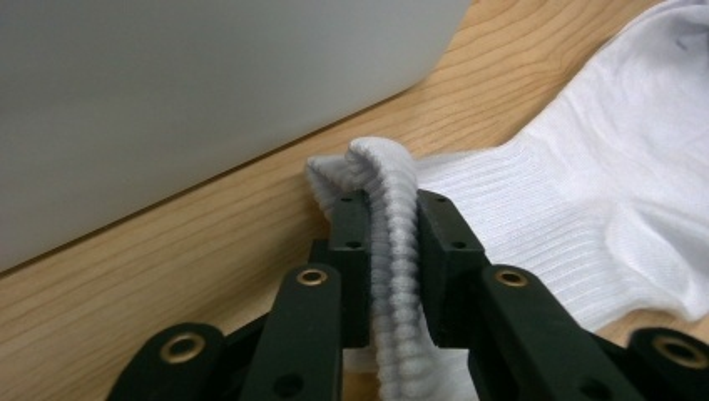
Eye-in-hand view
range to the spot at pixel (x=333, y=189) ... 152 mm
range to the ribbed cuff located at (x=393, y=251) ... 93 mm
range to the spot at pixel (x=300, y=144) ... 193 mm
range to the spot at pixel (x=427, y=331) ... 89 mm
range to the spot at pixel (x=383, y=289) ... 92 mm
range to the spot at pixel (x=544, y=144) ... 214 mm
